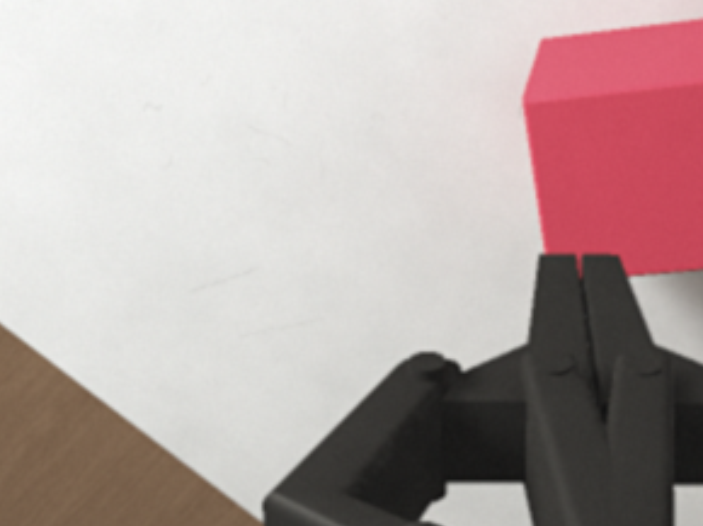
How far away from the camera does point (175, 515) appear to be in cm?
155.8

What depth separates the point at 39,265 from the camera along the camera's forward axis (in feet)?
1.311

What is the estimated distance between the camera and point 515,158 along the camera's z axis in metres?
0.335

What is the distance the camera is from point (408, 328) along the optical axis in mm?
373

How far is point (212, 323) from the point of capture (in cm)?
39.2
